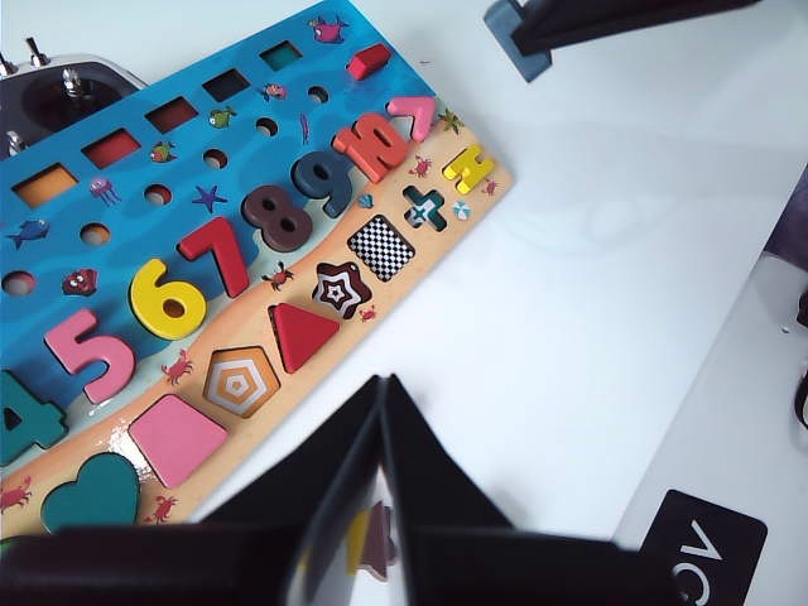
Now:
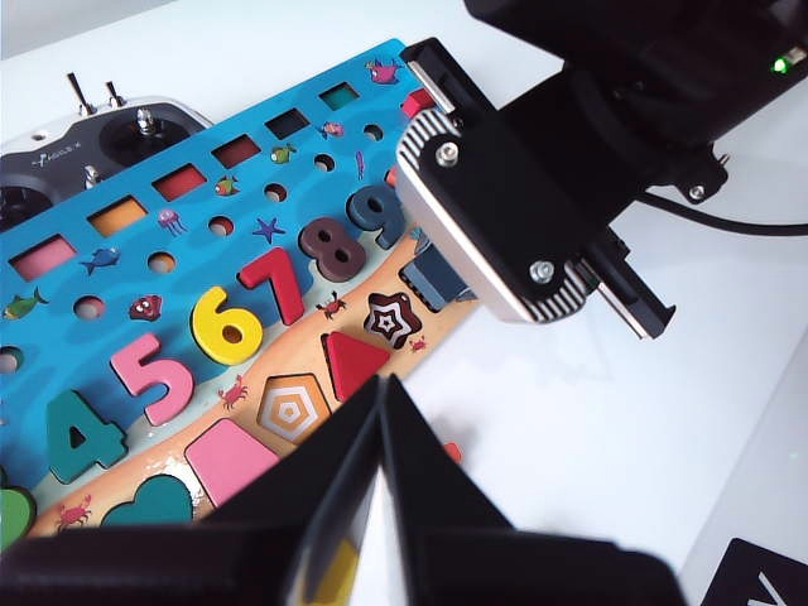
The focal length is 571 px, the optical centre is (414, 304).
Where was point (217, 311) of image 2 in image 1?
[157, 284]
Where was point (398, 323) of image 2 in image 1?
[347, 293]
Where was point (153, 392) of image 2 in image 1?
[92, 369]
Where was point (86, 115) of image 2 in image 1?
[6, 75]
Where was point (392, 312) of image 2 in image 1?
[341, 282]
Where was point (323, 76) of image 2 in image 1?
[263, 34]
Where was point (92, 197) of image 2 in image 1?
[17, 165]
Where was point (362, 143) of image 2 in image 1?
[307, 106]
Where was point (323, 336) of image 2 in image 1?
[271, 308]
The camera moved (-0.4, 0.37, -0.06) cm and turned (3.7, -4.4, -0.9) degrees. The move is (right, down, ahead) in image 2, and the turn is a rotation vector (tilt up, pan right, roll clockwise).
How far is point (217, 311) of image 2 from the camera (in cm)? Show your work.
Same point in image 1: (157, 284)
Lens distortion: small
Corrected for the turn = (157, 284) rotated by (-3.7, 4.4, 0.9) degrees = (208, 317)
Shift in x = 208 − 217 = -9 px, too small to triangulate
Depth by eye ≈ 30.5 cm
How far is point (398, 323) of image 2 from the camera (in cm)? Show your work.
Same point in image 1: (347, 293)
Lens distortion: small
Corrected for the turn = (347, 293) rotated by (-3.7, 4.4, 0.9) degrees = (391, 329)
Shift in x = 391 − 398 = -7 px, too small to triangulate
Depth by eye ≈ 34.0 cm
